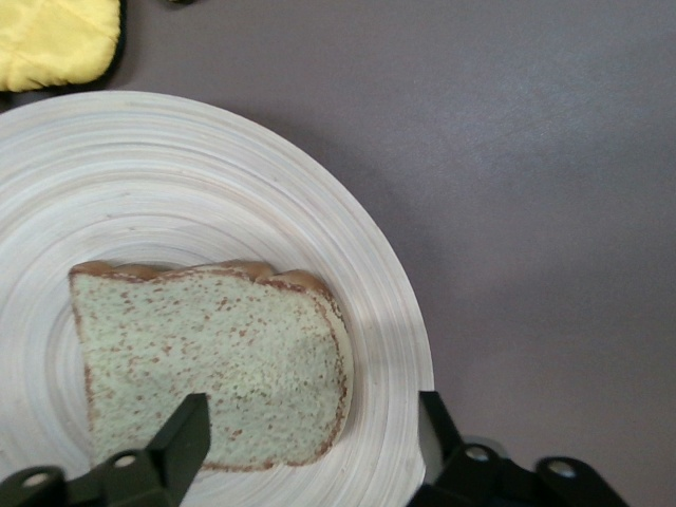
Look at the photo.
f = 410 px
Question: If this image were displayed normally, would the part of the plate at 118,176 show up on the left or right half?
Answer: left

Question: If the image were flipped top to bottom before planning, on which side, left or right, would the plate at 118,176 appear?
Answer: left

